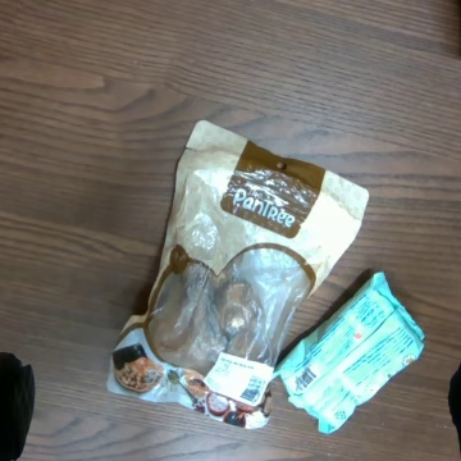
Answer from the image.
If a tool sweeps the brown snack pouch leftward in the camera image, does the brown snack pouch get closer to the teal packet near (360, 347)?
No

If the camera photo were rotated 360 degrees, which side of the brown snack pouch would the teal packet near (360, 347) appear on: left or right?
Right

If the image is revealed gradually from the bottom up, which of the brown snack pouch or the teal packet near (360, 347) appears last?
The brown snack pouch

